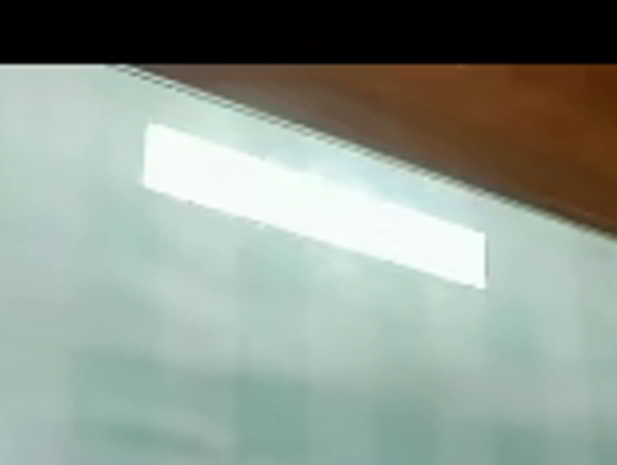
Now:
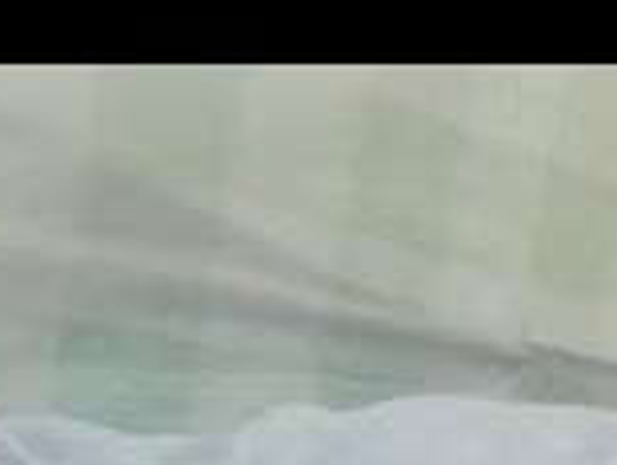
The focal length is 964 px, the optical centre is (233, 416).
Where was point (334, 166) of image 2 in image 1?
[56, 382]
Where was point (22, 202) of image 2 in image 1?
out of view
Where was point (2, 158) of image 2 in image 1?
out of view
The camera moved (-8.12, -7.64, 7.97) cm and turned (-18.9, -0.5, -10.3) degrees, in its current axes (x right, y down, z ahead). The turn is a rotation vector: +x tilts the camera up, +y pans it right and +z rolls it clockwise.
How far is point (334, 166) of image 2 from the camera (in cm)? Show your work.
Same point in image 1: (56, 382)
Lens distortion: small
Corrected for the turn = (56, 382) rotated by (18.9, 0.5, 10.3) degrees = (91, 16)
Parallax in x = 91 - 334 = -243 px
Pixels from centre = 91 - 233 = -142 px
Depth = (focal length * move right - pixels from centre * move ahead) / parallax = (964 * (-8.12) - (-142) * 7.97) / (-243) = (-7827.68 - (-1131.74)) / (-243) = -6695.94 / (-243) = 27.6 cm
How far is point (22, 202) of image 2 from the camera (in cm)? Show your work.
Same point in image 1: out of view, so can't triangulate
Estimated depth: about 23.0 cm
